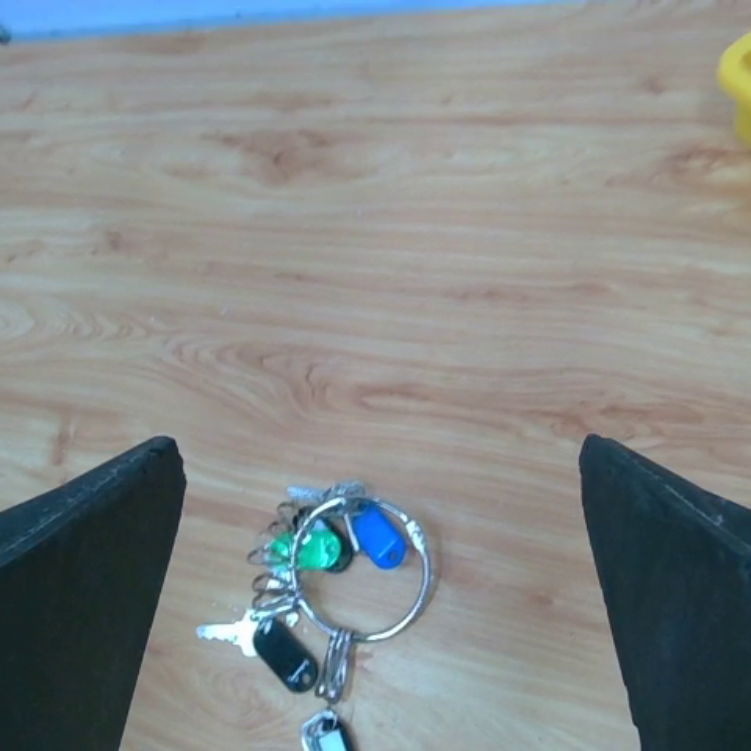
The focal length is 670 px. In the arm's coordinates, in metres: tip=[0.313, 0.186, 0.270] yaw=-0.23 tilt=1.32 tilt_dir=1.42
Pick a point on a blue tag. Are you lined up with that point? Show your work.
Blue tag: pixel (380, 538)
Spot straight below the gripper: (512, 590)
Gap right in the picture ≈ -0.073 m
Gap up in the picture ≈ 0.030 m
Picture right, in the arm's axes = (cos(yaw), sin(yaw)) = (cos(-0.23), sin(-0.23)) = (0.974, -0.228)
Picture up, in the arm's axes = (-sin(yaw), cos(yaw)) = (0.228, 0.974)
Move = gap right * picture right + gap up * picture up = -0.073 * (0.974, -0.228) + 0.030 * (0.228, 0.974) = (-0.064, 0.046) m
New position = tip + move = (0.313, 0.186) + (-0.064, 0.046) = (0.249, 0.232) m
Distance to move = sqrt((-0.064)^2 + 0.046^2) = 0.079 m
Lined up (within 0.02 m)? 0.079 >= 0.02, so no
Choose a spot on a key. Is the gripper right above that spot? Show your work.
Key: pixel (219, 632)
Spot straight below the gripper: (512, 590)
Gap right in the picture ≈ -0.181 m
Gap up in the picture ≈ -0.019 m
Picture right, in the arm's axes = (cos(yaw), sin(yaw)) = (cos(-0.23), sin(-0.23)) = (0.974, -0.228)
Picture up, in the arm's axes = (-sin(yaw), cos(yaw)) = (0.228, 0.974)
Move = gap right * picture right + gap up * picture up = -0.181 * (0.974, -0.228) + (-0.019) * (0.228, 0.974) = (-0.181, 0.023) m
New position = tip + move = (0.313, 0.186) + (-0.181, 0.023) = (0.132, 0.209) m
Distance to move = sqrt((-0.181)^2 + 0.023^2) = 0.182 m
Lined up (within 0.02 m)? 0.182 >= 0.02, so no
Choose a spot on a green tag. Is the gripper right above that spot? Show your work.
Green tag: pixel (321, 548)
Spot straight below the gripper: (512, 590)
Gap right in the picture ≈ -0.110 m
Gap up in the picture ≈ 0.028 m
Picture right, in the arm's axes = (cos(yaw), sin(yaw)) = (cos(-0.23), sin(-0.23)) = (0.974, -0.228)
Picture up, in the arm's axes = (-sin(yaw), cos(yaw)) = (0.228, 0.974)
Move = gap right * picture right + gap up * picture up = -0.110 * (0.974, -0.228) + 0.028 * (0.228, 0.974) = (-0.101, 0.052) m
New position = tip + move = (0.313, 0.186) + (-0.101, 0.052) = (0.212, 0.238) m
Distance to move = sqrt((-0.101)^2 + 0.052^2) = 0.114 m
Lined up (within 0.02 m)? 0.114 >= 0.02, so no
